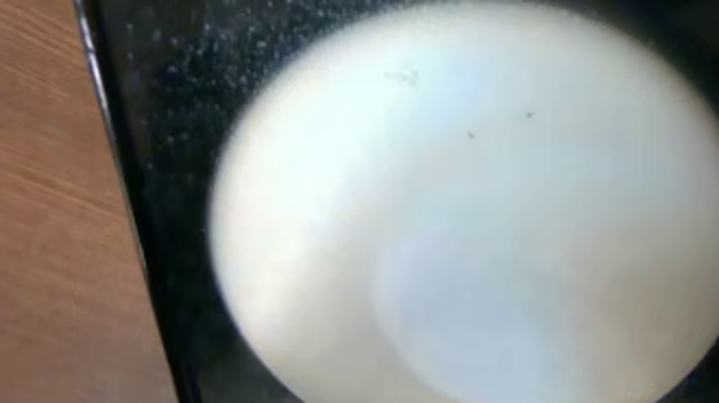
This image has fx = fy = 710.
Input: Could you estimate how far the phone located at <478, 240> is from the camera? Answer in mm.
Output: Approximately 73mm
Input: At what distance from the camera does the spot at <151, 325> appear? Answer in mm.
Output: Approximately 274mm
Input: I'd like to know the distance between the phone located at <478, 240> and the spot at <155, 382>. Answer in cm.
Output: Approximately 24.6cm
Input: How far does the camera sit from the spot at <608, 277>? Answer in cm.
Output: Approximately 7.3cm
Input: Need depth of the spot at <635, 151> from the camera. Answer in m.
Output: Approximately 0.066m
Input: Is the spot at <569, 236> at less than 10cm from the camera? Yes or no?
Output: Yes
